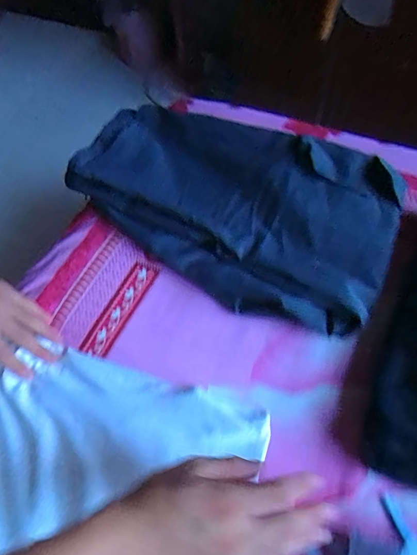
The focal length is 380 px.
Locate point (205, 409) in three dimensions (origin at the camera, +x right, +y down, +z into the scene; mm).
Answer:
(-4, 139, 404)

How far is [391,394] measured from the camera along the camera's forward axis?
0.401 meters

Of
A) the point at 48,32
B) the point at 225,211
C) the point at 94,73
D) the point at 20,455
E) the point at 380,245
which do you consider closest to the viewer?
the point at 20,455

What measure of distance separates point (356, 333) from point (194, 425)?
8.06 inches

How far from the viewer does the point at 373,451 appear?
1.266 feet

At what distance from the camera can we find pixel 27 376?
0.444m

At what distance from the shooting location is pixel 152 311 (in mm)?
495

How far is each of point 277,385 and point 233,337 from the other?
74 mm

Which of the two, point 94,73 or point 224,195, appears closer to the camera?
point 224,195

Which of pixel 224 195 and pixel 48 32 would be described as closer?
pixel 224 195

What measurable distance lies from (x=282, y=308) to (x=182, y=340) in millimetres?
128

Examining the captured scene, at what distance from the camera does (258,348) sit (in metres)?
0.444

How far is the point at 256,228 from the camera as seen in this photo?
521 millimetres

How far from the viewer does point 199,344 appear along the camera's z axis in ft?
1.528

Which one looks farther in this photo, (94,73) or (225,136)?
(94,73)

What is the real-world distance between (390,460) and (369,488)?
34 mm

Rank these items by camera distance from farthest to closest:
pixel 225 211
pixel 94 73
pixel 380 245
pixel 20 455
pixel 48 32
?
1. pixel 48 32
2. pixel 94 73
3. pixel 225 211
4. pixel 380 245
5. pixel 20 455

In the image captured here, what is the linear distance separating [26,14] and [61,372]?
81.7 cm

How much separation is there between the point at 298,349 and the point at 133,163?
0.418m

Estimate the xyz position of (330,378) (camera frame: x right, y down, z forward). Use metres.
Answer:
(0.135, 0.111, 0.423)

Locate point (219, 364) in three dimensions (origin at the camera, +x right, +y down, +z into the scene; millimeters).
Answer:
(13, 102, 450)

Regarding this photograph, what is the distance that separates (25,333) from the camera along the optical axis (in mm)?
458

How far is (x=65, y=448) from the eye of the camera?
0.402 meters
